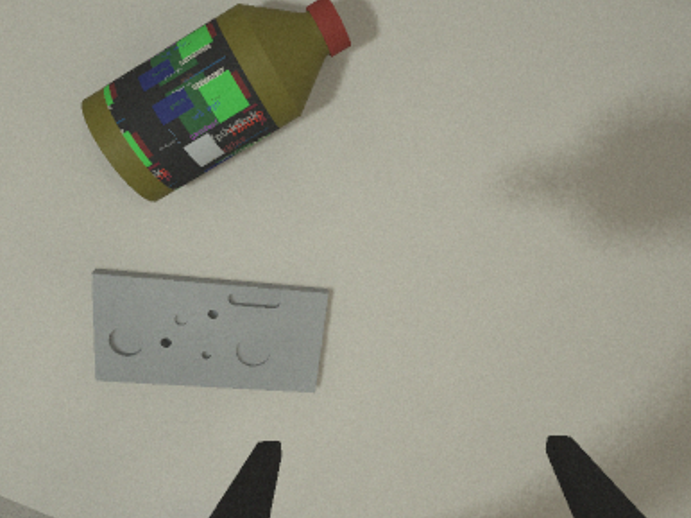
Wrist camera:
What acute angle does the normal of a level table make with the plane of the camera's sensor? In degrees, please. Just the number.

70

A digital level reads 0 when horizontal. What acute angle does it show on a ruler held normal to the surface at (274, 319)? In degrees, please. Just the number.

90

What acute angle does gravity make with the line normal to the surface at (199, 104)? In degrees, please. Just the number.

1

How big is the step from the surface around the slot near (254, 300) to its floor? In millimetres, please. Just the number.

5

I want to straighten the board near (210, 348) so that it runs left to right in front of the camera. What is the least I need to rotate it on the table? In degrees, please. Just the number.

8

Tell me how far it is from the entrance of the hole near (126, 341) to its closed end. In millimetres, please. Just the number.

5

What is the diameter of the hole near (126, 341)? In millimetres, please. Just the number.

24

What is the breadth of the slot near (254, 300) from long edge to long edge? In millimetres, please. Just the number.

10

